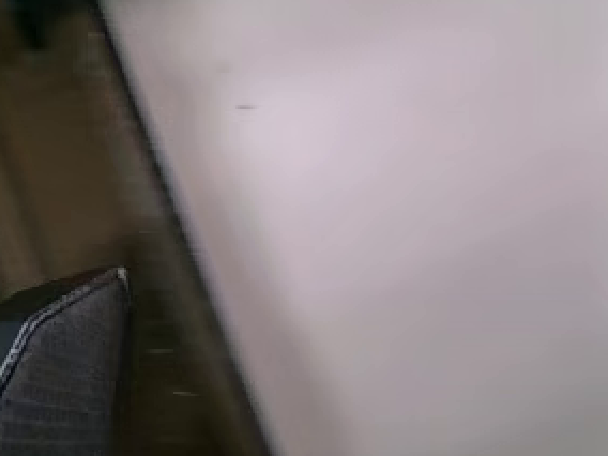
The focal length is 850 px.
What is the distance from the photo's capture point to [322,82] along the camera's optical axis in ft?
0.393

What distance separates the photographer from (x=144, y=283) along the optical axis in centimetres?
10.8

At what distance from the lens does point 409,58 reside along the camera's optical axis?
0.402ft

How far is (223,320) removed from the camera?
4.24 inches

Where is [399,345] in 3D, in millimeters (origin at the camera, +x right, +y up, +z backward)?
(12, -15, -110)

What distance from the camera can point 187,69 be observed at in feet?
0.385

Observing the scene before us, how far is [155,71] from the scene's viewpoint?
4.58 inches

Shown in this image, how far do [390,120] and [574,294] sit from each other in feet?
0.114

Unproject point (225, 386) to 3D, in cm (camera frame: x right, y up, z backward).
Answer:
(-1.0, -2.0, -10.5)

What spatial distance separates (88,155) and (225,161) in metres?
0.018

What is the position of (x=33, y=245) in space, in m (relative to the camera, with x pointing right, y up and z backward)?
(-0.034, -0.002, -0.106)

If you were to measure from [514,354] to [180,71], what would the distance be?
2.33 inches

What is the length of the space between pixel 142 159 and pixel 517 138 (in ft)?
0.173

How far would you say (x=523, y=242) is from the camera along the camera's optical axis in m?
0.117

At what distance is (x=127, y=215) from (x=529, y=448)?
0.060m

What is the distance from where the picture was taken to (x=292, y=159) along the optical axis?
11.6cm

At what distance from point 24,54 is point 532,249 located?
0.242 ft

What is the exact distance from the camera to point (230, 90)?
11.7 cm
